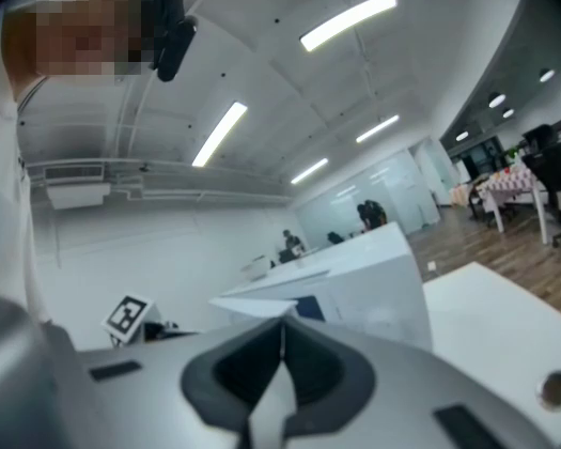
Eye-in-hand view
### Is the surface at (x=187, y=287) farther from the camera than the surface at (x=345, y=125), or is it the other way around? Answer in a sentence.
Measured from the camera, the farther of the surface at (x=187, y=287) and the surface at (x=345, y=125) is the surface at (x=345, y=125).

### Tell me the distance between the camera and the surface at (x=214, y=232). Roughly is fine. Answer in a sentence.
The surface at (x=214, y=232) sits 3.6 meters from the camera.

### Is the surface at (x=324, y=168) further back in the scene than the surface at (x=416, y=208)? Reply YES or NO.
YES.

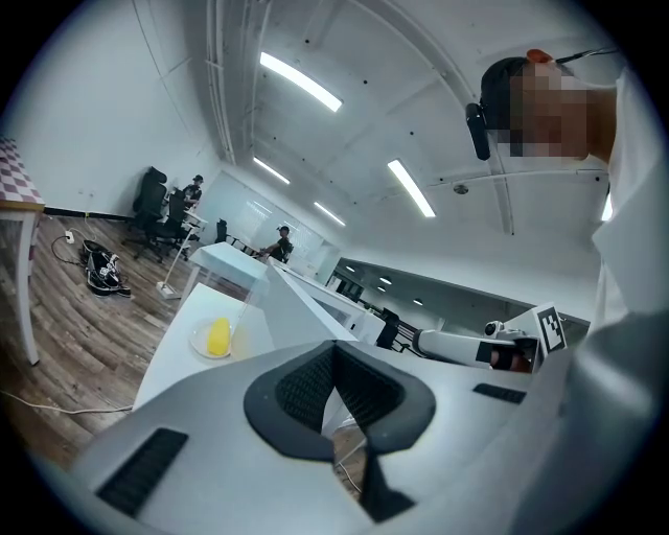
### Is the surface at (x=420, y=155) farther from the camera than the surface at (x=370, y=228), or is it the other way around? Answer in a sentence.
Measured from the camera, the farther of the surface at (x=420, y=155) and the surface at (x=370, y=228) is the surface at (x=370, y=228).

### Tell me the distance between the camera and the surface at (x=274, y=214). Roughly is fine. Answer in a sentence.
The surface at (x=274, y=214) sits 5.2 meters from the camera.

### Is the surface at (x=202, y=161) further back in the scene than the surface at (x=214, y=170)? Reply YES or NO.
NO.

